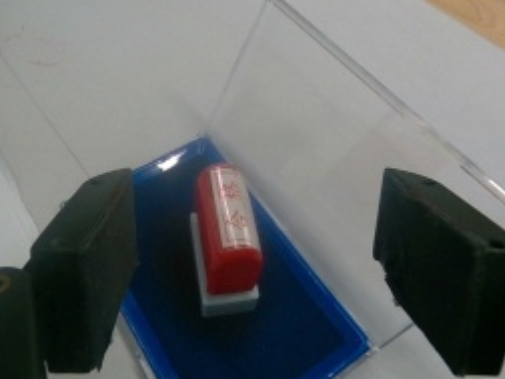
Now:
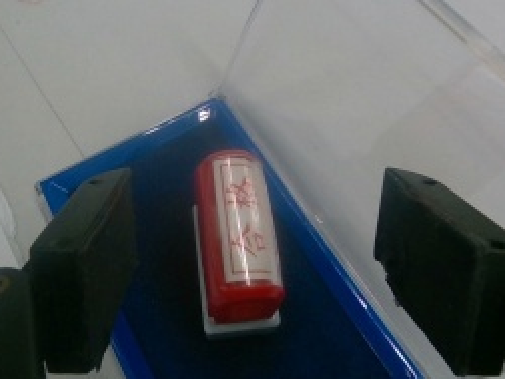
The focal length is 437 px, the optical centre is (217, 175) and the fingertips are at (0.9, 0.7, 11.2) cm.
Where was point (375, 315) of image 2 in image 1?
[330, 293]
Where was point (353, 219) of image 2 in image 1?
[314, 231]
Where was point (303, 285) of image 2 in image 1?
[274, 275]
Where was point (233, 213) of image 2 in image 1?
[225, 203]
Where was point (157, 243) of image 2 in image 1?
[160, 247]
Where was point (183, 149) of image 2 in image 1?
[178, 175]
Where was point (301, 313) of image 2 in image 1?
[275, 296]
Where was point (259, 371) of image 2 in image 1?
[244, 340]
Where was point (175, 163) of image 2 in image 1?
[173, 186]
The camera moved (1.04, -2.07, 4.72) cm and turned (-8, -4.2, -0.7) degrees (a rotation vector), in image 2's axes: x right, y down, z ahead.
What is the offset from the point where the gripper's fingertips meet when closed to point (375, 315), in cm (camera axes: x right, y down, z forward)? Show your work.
In image 1: (330, 293)
Lens distortion: small
With the camera's turn undone = (330, 293) rotated by (8, 4.2, 0.7) degrees = (360, 233)
Disparity in y = 233 - 315 = -82 px
Pixels from centre = 233 - 175 = 58 px
Depth = (focal length * move down - pixels from centre * move ahead) / disparity = (437 * (-2.07) - 58 * 4.72) / (-82) = (-904.59 - 273.76) / (-82) = -1178.35 / (-82) = 14.4 cm
Right of the camera = (x - centre x) * depth / focal length = (375 - 217) * 14.4 / 437 = 5.2 cm
Down from the camera = (y - centre y) * depth / focal length = (315 - 175) * 14.4 / 437 = 4.6 cm
Offset = (right, down, depth) - fingertips = (5.2, 4.6, 14.4) - (0.9, 0.7, 11.2) = (4.3, 3.9, 3.2) cm
Between the fingers? no
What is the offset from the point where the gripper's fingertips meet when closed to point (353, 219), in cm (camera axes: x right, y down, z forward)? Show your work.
In image 1: (314, 231)
Lens distortion: small
With the camera's turn undone = (314, 231) rotated by (8, 4.2, 0.7) degrees = (347, 172)
Disparity in y = 172 - 219 = -47 px
Pixels from centre = 172 - 175 = -3 px
Depth = (focal length * move down - pixels from centre * move ahead) / disparity = (437 * (-2.07) - (-3) * 4.72) / (-47) = (-904.59 - (-14.16)) / (-47) = -890.43 / (-47) = 18.9 cm
Right of the camera = (x - centre x) * depth / focal length = (353 - 217) * 18.9 / 437 = 5.9 cm
Down from the camera = (y - centre y) * depth / focal length = (219 - 175) * 18.9 / 437 = 1.9 cm
Offset = (right, down, depth) - fingertips = (5.9, 1.9, 18.9) - (0.9, 0.7, 11.2) = (5.0, 1.2, 7.7) cm
Between the fingers? no
